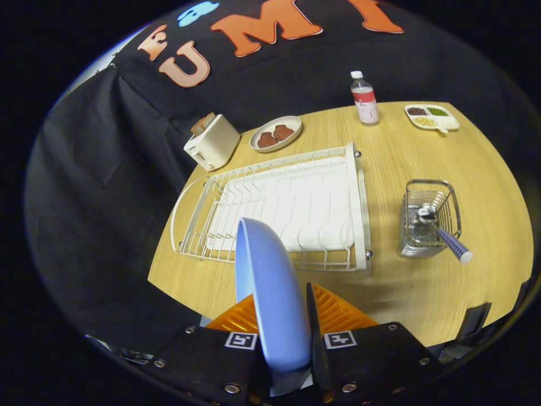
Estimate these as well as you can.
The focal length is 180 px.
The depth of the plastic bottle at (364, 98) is 340 millimetres.
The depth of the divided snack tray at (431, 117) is 296 millimetres.
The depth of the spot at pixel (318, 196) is 360 millimetres.
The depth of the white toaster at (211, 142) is 570 millimetres.
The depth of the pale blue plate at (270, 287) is 85 millimetres.
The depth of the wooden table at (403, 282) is 194 millimetres.
